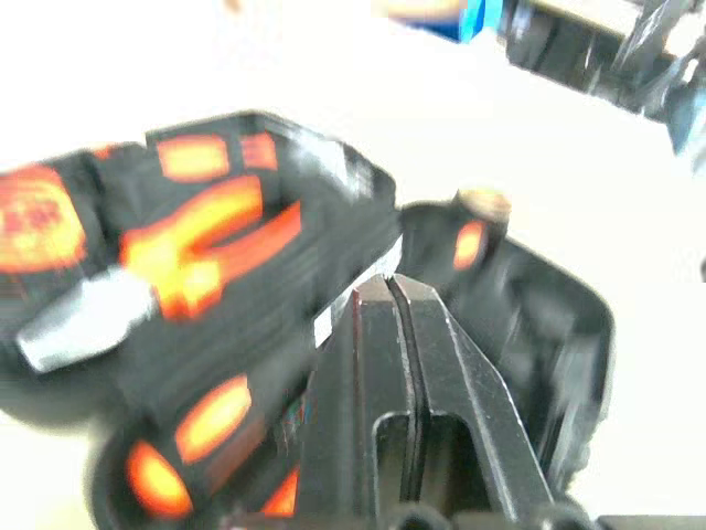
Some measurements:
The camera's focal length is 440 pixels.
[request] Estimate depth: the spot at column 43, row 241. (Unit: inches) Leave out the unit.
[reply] 7.6
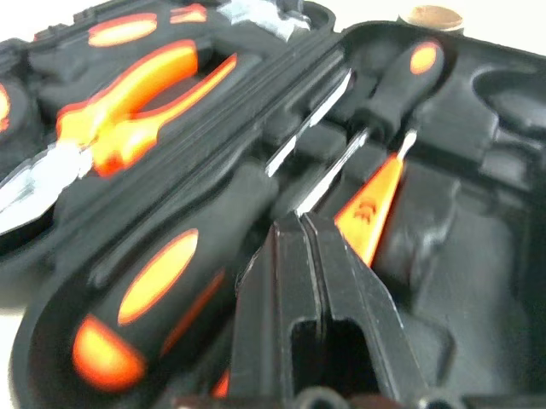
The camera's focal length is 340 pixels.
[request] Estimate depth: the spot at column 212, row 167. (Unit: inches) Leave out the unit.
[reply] 4.8
